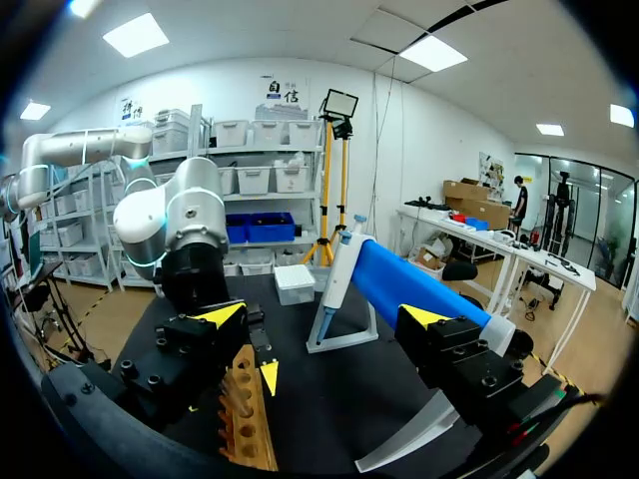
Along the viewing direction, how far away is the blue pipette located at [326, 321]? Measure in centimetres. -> 31.9
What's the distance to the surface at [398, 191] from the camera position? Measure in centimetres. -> 271.3
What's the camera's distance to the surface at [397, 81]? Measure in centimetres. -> 230.5
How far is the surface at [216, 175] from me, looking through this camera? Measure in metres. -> 0.325
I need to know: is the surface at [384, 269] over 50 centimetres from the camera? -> No.
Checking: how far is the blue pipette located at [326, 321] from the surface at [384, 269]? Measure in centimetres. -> 14.4
